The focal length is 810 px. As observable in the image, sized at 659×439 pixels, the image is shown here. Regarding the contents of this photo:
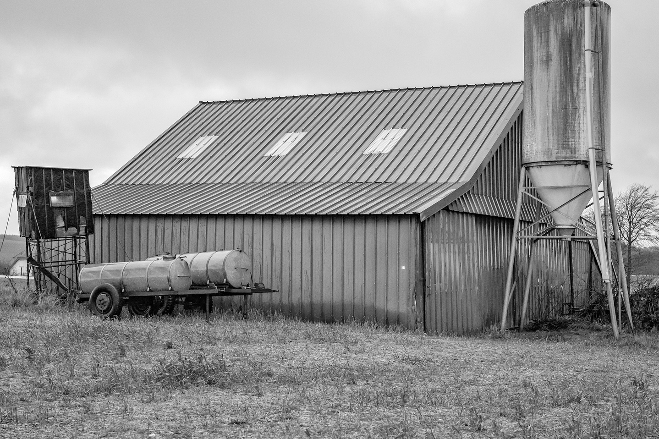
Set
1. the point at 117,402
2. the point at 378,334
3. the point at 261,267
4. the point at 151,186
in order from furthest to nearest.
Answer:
the point at 151,186 → the point at 261,267 → the point at 378,334 → the point at 117,402

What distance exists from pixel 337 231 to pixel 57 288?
32.0 feet

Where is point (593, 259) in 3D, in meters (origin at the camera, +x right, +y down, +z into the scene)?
(10.39, 1.58, 31.70)

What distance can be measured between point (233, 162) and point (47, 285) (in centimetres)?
721

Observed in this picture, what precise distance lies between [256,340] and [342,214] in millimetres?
5187

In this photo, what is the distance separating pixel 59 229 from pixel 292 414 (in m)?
16.0

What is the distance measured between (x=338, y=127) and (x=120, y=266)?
33.1 feet

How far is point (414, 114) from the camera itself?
27.1 metres

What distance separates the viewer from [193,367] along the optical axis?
1226cm

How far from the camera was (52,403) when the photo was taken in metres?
10.6

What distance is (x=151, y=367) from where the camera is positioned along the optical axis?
12993mm

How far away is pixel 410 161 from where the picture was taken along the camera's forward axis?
942 inches

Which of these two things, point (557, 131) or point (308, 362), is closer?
point (308, 362)

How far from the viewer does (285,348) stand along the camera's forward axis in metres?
15.4

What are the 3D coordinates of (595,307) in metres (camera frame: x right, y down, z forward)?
(7.99, 2.64, 24.28)

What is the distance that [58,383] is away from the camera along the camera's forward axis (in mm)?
11559

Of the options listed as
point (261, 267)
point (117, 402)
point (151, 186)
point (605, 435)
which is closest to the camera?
point (605, 435)

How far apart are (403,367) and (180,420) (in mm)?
4988

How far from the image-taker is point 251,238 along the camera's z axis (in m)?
22.2

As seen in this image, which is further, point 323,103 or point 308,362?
point 323,103

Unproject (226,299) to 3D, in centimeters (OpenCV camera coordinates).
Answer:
(-289, 226, 2272)

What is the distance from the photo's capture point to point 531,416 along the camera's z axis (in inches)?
386

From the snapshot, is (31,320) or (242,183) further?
(242,183)
